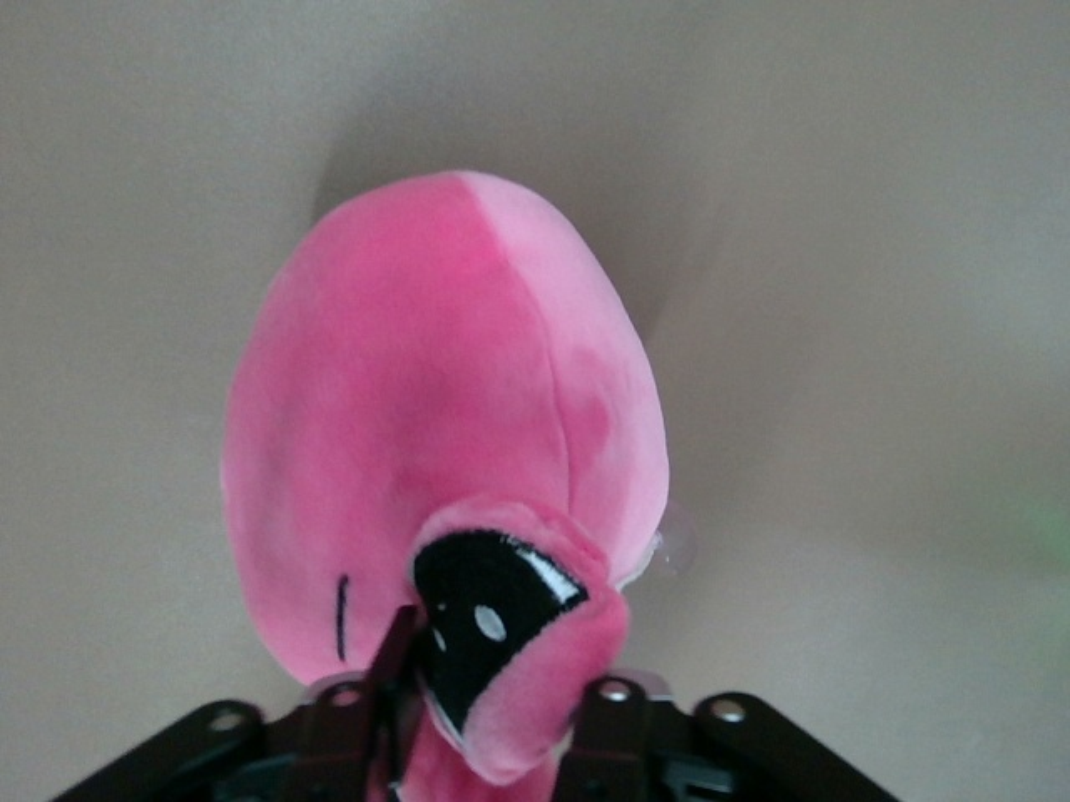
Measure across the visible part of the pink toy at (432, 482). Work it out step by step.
Actual span ≈ 13.6 cm
Edges: (227, 419), (650, 550)
Span in the image = √((650 - 227)² + (550 - 419)²) = 443 px
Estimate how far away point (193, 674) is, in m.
0.344
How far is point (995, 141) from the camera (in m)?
0.289
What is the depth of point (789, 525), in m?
0.370
